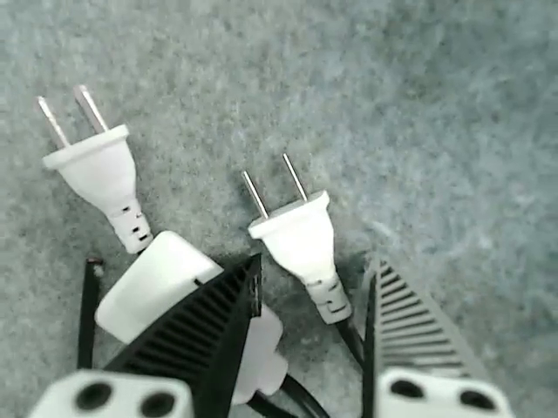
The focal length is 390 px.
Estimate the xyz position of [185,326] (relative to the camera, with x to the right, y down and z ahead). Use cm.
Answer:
(-2.2, 2.8, 9.5)

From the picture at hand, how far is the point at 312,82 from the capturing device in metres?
0.104

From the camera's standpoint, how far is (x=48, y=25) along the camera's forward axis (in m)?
0.112

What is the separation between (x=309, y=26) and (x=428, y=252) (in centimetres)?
6.9

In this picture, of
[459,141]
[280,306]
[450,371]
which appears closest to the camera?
[450,371]

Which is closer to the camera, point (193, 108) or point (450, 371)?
point (450, 371)

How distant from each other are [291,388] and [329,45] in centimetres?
10.5

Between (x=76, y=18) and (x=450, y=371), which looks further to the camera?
(x=76, y=18)

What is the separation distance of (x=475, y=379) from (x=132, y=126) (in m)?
0.107

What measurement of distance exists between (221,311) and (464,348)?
5.7 cm

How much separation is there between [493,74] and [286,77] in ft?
0.170

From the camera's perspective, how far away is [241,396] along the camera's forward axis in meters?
0.128

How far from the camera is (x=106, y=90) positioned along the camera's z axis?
0.114 metres

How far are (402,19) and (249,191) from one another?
0.059 m

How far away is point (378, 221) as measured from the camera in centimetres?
11.1

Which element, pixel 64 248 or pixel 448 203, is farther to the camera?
pixel 64 248

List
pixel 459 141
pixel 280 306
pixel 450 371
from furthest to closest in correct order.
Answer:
pixel 280 306, pixel 459 141, pixel 450 371

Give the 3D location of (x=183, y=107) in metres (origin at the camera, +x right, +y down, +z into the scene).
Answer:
(-0.027, -0.029, 0.112)

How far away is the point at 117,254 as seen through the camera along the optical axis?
0.127 meters

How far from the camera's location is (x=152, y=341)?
0.090 metres

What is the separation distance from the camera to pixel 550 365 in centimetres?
11.4

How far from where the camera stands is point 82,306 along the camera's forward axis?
13.4cm

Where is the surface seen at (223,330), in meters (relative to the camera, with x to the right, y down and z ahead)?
(-0.013, 0.029, 0.096)
